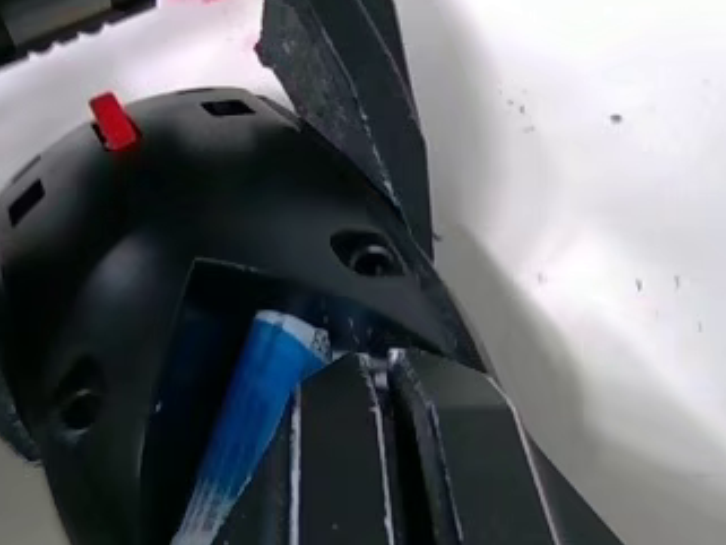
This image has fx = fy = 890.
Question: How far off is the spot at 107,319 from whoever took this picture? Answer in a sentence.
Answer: The camera is separated from the spot at 107,319 by 114 mm.

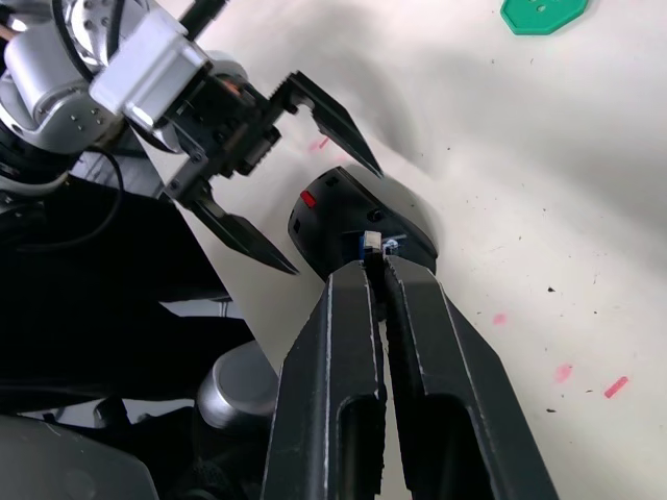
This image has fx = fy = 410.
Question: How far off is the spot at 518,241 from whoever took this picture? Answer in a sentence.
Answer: The camera is separated from the spot at 518,241 by 203 mm.

